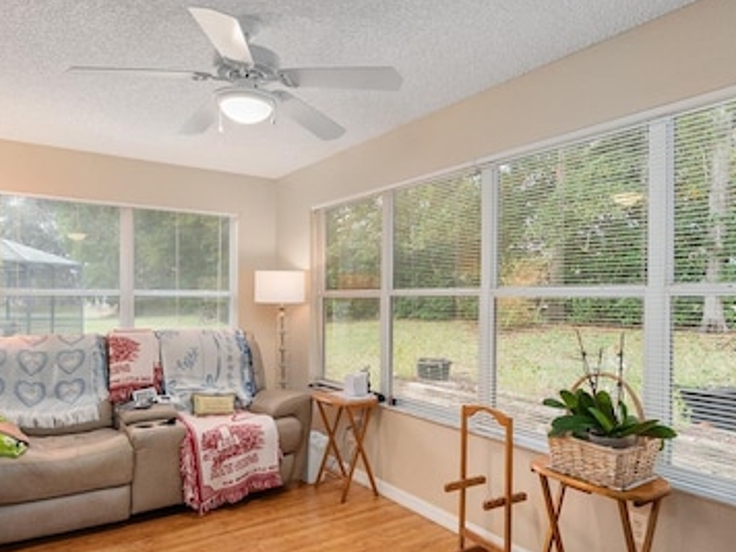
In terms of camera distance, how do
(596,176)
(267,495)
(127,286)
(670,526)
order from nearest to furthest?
(670,526)
(596,176)
(267,495)
(127,286)

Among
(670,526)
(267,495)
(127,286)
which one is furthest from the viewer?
(127,286)

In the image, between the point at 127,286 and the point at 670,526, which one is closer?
the point at 670,526

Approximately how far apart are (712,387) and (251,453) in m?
2.68

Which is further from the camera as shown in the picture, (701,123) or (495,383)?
(495,383)

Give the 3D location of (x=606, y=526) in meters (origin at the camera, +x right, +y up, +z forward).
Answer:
(1.06, -1.12, 2.42)

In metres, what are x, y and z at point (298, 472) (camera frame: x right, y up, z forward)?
(-0.51, -1.46, 4.03)

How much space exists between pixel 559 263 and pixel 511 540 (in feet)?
4.73

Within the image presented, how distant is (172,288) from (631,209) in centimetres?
365

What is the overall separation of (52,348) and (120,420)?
74 cm

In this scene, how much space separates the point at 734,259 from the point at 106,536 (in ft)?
11.3

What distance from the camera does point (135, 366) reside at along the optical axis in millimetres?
3961

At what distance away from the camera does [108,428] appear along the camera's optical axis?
3.73 m

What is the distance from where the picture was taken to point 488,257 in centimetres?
312

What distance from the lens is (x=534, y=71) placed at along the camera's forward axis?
286 centimetres

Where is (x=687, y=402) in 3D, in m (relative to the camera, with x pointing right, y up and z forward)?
(1.30, -0.52, 2.23)

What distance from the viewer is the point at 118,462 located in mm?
3224

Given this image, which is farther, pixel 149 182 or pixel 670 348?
pixel 149 182

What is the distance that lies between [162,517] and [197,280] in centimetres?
207

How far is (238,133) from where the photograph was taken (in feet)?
12.6

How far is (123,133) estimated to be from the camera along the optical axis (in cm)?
385

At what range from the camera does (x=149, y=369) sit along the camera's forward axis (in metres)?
4.01

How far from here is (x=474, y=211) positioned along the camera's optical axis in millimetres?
3259
